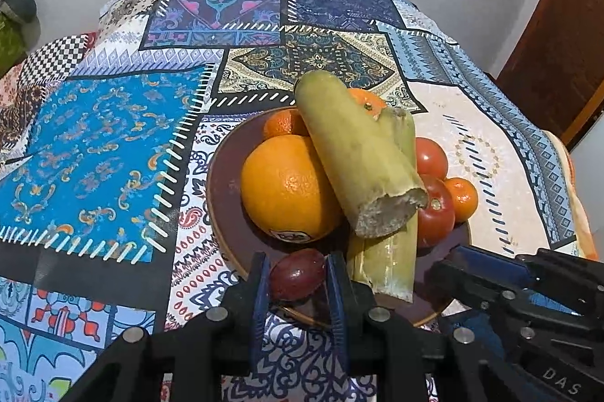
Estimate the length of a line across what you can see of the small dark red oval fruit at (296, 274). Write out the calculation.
Actual size: about 2.4 cm
Edge pixels: (296, 251), (298, 302)
Size in the image = sqrt((298 - 296)^2 + (302 - 251)^2) = 51 px
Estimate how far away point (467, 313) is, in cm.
16.1
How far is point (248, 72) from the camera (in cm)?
30.2
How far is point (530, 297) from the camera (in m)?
0.090
